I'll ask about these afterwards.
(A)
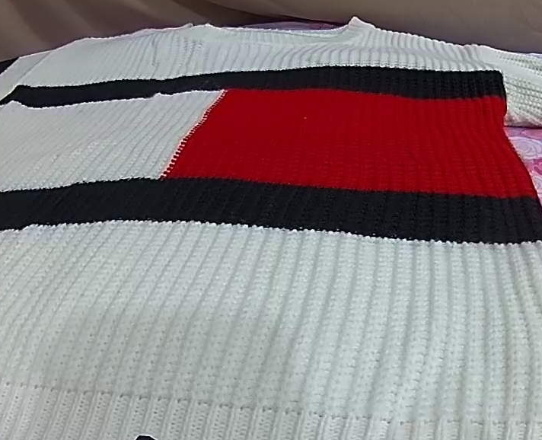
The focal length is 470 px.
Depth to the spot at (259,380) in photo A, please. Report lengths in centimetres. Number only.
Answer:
15.7
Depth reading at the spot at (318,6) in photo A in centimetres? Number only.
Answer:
56.2
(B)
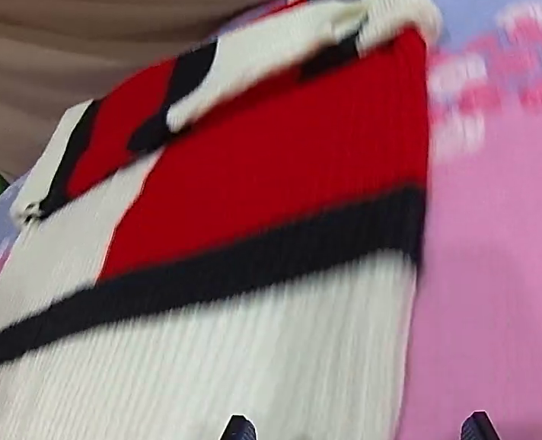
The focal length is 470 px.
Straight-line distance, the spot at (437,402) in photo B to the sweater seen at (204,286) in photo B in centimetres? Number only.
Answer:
11.8
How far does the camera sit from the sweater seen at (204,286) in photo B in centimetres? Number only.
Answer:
20.5
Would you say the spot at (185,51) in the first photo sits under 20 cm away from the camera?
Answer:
No
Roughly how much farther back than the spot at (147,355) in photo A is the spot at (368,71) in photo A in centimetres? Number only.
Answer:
23.1
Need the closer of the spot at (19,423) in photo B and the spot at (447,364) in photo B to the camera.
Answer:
spot at (447,364) in photo B
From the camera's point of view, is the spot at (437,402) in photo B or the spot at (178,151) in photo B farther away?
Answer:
spot at (178,151) in photo B
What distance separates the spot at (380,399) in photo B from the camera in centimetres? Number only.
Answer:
12.7
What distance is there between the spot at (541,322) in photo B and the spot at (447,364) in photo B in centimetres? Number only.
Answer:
3.0
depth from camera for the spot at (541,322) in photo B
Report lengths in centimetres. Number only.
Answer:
11.1
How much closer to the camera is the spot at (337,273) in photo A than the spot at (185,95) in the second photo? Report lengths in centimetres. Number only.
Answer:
16.6
